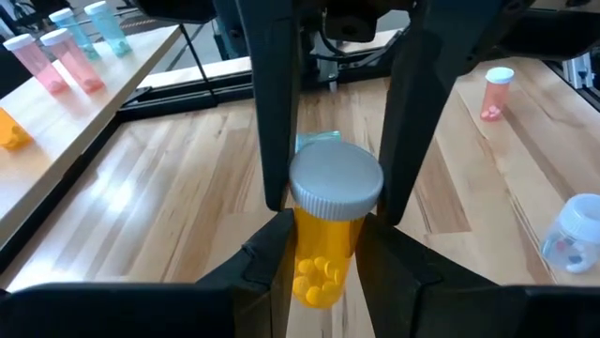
Find the depth of the pink bottle at [59, 40].
Answer: 30.6 cm
For this image, determine the depth of the white cap at [336, 173].
Answer: 8.7 cm
Would the white cap at [336, 173] make it through a 1 cm-wide passage?
Answer: nope
